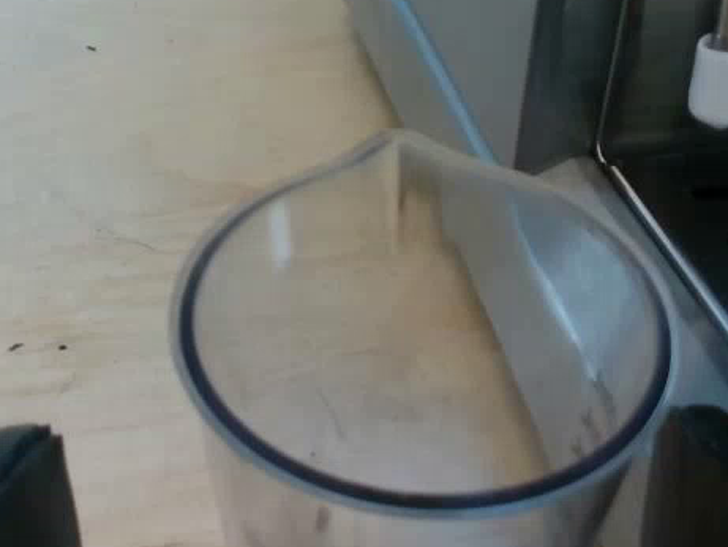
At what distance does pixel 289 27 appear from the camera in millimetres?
377

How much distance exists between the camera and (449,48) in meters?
0.253

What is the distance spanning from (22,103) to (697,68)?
0.778 ft

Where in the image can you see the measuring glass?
(427, 350)

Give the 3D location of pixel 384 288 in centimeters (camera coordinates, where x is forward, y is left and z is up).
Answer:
(26.8, -0.6, -0.4)

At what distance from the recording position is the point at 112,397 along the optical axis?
0.778 feet

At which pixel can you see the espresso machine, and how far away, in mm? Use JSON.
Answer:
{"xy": [476, 16], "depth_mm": 231}

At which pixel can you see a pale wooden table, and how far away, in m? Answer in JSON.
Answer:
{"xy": [0, 192], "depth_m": 0.297}

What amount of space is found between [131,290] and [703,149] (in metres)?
0.152

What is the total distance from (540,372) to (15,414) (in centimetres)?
12.6

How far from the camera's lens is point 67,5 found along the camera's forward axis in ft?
1.272

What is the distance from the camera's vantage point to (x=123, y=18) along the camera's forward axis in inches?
14.98

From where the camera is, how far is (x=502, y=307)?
22.9 centimetres

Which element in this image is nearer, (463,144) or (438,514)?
(438,514)

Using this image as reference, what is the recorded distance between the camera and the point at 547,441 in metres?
0.217

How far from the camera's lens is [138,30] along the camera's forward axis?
373 millimetres

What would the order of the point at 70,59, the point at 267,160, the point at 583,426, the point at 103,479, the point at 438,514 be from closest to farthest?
the point at 438,514 → the point at 583,426 → the point at 103,479 → the point at 267,160 → the point at 70,59

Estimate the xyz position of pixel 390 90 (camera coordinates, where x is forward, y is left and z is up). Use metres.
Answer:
(0.305, -0.008, 0.058)

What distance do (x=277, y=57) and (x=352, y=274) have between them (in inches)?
4.85

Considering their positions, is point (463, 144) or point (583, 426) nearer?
point (583, 426)
